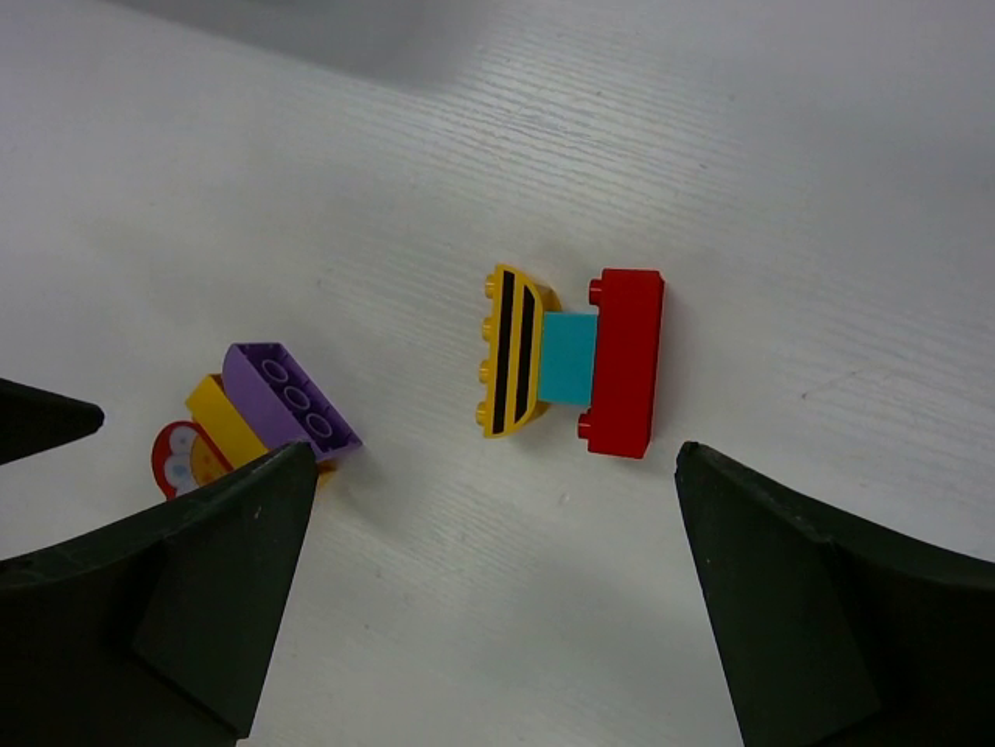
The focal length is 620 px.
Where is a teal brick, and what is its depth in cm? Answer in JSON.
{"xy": [568, 333], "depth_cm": 21.1}
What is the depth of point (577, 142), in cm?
23.6
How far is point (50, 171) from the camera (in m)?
0.325
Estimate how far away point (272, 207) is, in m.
0.282
